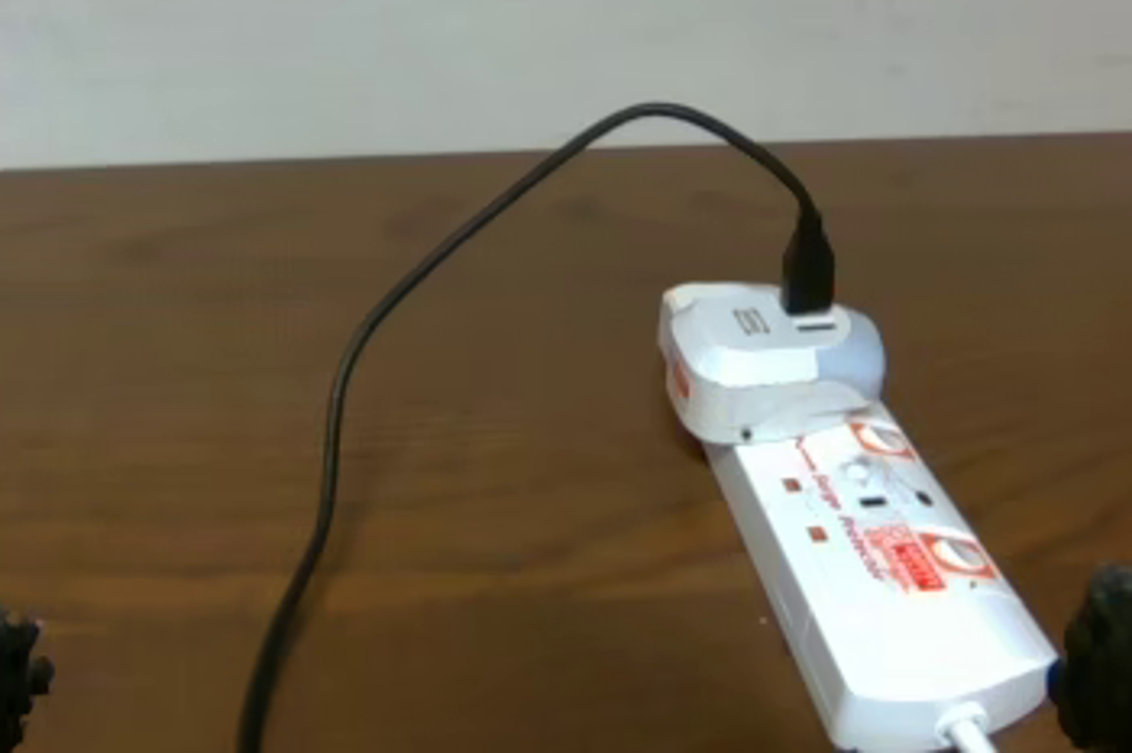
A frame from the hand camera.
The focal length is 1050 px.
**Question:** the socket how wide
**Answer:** About 6.5 centimetres.

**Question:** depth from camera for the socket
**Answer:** About 30.7 centimetres.

